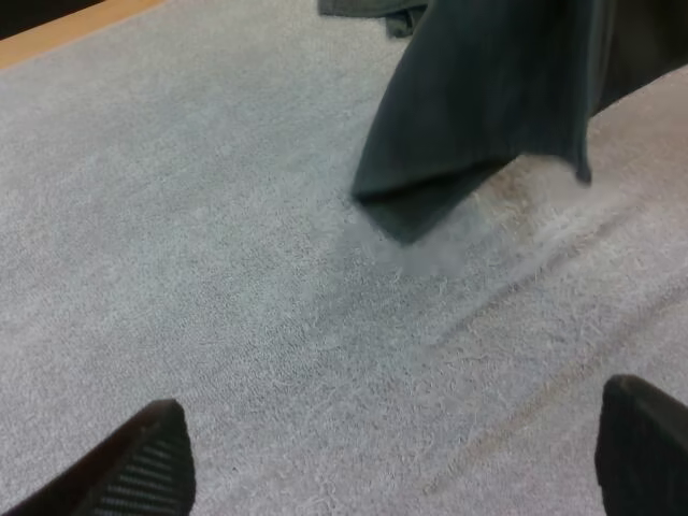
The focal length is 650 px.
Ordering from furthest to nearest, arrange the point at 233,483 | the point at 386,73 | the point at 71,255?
the point at 386,73 → the point at 71,255 → the point at 233,483

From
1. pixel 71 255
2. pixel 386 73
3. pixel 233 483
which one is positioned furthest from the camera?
pixel 386 73

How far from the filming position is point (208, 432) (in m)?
0.395

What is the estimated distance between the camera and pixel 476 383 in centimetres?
41.8

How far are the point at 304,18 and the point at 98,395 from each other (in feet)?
1.277

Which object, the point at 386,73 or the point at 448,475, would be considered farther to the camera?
the point at 386,73

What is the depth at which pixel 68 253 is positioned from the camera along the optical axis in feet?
1.518

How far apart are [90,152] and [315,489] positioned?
0.317 metres

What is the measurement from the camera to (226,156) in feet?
1.699

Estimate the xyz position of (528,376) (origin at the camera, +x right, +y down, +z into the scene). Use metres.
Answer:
(0.109, 0.069, 0.422)

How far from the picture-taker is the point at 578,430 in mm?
404

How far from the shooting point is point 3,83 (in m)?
0.553

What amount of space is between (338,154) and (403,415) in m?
0.222

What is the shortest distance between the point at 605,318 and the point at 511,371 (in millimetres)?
80

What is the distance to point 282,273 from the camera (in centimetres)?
45.9

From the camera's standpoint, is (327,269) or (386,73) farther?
(386,73)

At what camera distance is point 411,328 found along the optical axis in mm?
438

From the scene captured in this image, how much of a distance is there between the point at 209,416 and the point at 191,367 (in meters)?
0.036

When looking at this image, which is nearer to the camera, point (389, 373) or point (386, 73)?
point (389, 373)

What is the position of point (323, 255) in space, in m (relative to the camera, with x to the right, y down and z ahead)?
(-0.025, -0.010, 0.469)

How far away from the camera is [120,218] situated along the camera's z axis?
0.480m

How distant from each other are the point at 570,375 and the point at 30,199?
40.2 cm

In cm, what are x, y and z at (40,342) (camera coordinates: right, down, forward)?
(-20.4, 4.7, 42.4)
